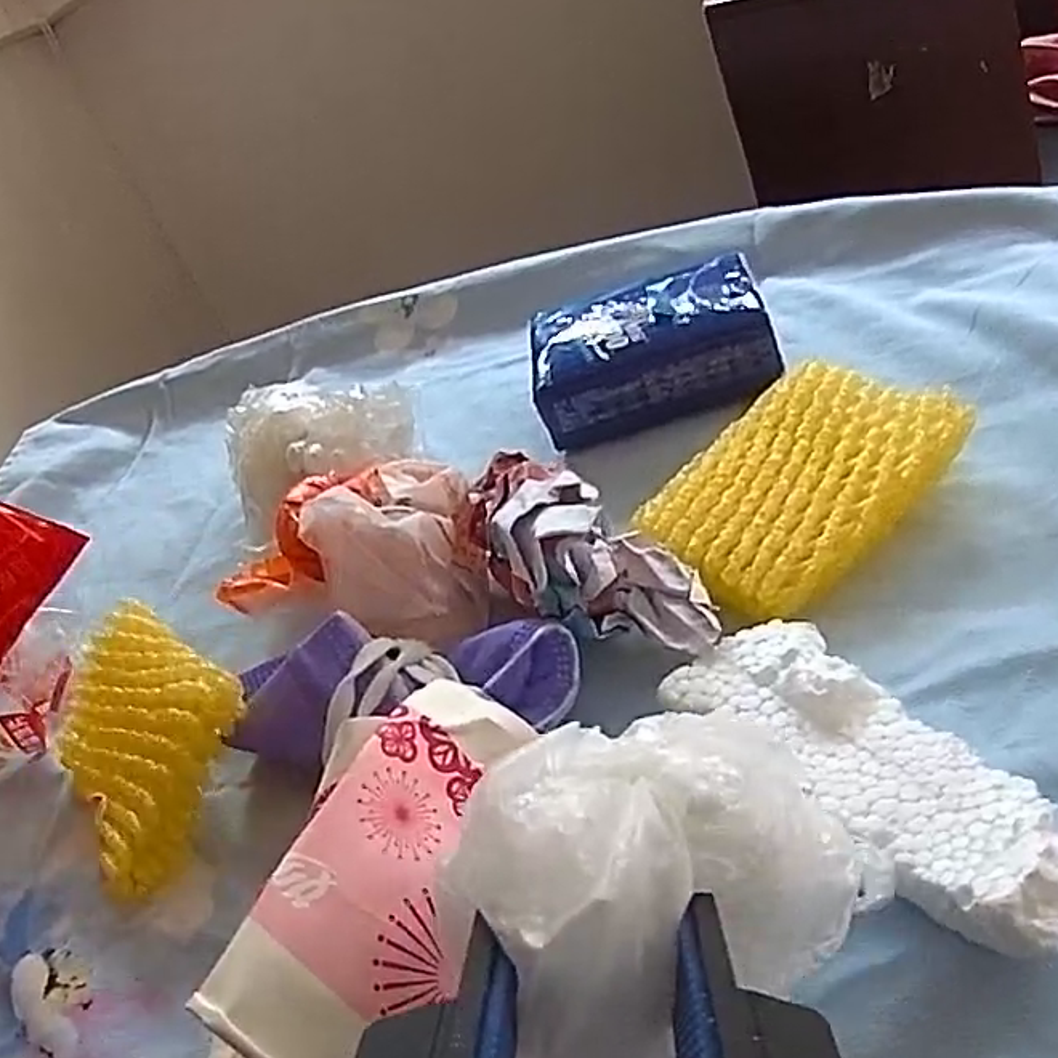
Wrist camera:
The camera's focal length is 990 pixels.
1. Would the pink patterned wrapper be right of centre in a horizontally flipped copy of this image?
Yes.
2. Which side of the photo, top or bottom, should a crop start from so that the pink patterned wrapper disappears before the blue tissue packet located at [661, 350]?
Bottom.
3. Starting from the middle of the photo, should the arm slide right or left to touch the pink patterned wrapper?
Left.
4. In a camera frame with z pointing forward, is the z-offset from the pink patterned wrapper to the blue tissue packet located at [661, 350] positive or negative?
Positive.
